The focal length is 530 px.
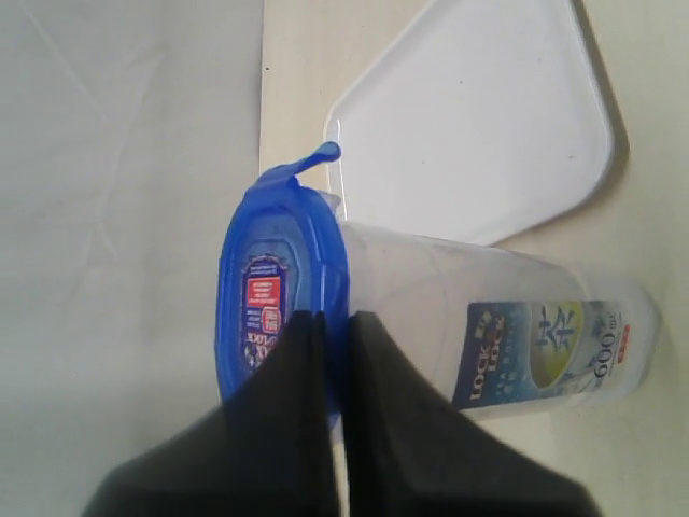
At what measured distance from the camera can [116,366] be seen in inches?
21.67

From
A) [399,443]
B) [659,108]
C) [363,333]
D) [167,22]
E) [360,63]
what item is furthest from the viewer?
[167,22]

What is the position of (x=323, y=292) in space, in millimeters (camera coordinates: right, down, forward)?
(-4, 14, 126)

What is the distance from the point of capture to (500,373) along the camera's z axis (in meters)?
0.180

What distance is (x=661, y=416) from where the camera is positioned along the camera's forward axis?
8.98 inches

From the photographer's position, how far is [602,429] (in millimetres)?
250

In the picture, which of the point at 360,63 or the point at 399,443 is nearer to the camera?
the point at 399,443

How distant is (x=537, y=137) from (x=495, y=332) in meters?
0.162

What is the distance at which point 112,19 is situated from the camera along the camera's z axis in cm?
61.5

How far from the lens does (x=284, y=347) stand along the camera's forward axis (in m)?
0.102

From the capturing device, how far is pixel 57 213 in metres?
0.545

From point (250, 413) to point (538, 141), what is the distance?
26.5 cm

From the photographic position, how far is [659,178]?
0.784 ft

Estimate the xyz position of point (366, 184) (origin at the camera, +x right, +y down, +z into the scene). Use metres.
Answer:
(0.021, -0.042, 0.450)

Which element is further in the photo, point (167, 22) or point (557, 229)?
point (167, 22)

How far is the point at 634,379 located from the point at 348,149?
313mm

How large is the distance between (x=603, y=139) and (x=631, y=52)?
0.138ft

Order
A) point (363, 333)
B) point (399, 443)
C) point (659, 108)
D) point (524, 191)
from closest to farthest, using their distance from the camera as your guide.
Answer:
point (399, 443), point (363, 333), point (659, 108), point (524, 191)

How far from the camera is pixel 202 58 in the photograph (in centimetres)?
66.7

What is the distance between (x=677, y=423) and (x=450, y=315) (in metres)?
0.132

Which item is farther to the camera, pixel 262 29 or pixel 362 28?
pixel 262 29

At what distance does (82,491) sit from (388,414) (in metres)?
0.554

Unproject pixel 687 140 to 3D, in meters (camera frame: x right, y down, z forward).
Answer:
(0.148, -0.040, 0.230)
